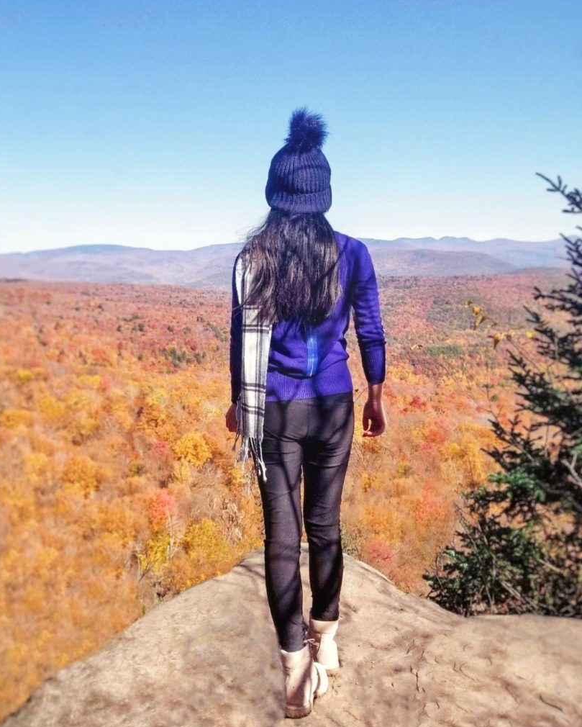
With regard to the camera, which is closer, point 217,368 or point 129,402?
point 217,368

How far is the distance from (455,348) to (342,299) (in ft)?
16.6

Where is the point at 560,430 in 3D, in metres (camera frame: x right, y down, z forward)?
(1.70, 0.42, 3.05)

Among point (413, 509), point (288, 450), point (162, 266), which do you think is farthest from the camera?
point (162, 266)

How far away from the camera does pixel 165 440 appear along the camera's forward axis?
10.0 meters

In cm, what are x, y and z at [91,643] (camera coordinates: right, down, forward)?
(-325, 455, 782)

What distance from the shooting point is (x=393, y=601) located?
2.43 meters

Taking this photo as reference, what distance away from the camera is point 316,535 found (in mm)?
1620

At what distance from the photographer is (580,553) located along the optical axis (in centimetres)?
299

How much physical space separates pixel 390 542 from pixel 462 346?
5.23 m

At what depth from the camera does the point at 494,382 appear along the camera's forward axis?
3.71 meters

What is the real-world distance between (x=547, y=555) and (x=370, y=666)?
1.78m

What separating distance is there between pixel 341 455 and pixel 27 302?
9.62m

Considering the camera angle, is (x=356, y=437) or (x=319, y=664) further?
(x=356, y=437)

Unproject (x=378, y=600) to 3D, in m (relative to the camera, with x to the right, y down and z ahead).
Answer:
(0.44, 1.18, 2.41)

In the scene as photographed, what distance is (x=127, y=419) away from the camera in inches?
403

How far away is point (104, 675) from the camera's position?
1.97 m

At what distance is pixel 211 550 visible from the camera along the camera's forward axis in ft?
28.6

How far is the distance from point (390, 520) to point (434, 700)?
343 inches

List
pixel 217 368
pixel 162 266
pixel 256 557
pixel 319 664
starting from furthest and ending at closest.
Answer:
1. pixel 162 266
2. pixel 217 368
3. pixel 256 557
4. pixel 319 664

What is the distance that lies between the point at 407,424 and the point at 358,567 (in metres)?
6.64

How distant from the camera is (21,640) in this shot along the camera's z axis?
24.4 ft
